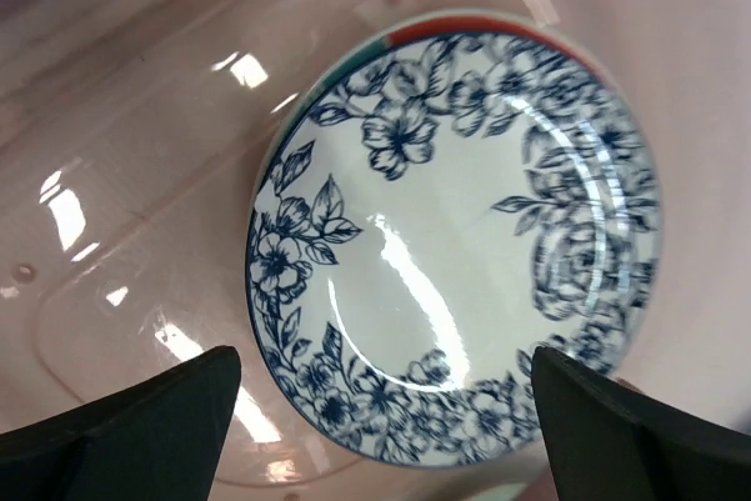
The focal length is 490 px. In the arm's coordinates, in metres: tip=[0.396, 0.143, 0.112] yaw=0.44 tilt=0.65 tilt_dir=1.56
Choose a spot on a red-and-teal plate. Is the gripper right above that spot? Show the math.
Red-and-teal plate: pixel (487, 24)
Spot straight below the gripper: (333, 283)
Offset right in the picture: about 0.070 m
Offset up in the picture: about 0.111 m
Picture right, in the arm's axes = (cos(yaw), sin(yaw)) = (cos(0.44), sin(0.44)) = (0.905, 0.426)
Picture up, in the arm's axes = (-sin(yaw), cos(yaw)) = (-0.426, 0.905)
Move = offset right * picture right + offset up * picture up = 0.070 * (0.905, 0.426) + 0.111 * (-0.426, 0.905) = (0.016, 0.130) m
Goal = tip + move = (0.396, 0.143) + (0.016, 0.130) = (0.412, 0.273) m
Distance to move = sqrt(0.016^2 + 0.130^2) = 0.131 m
Lined up (within 0.02 m)? 0.131 >= 0.02, so no
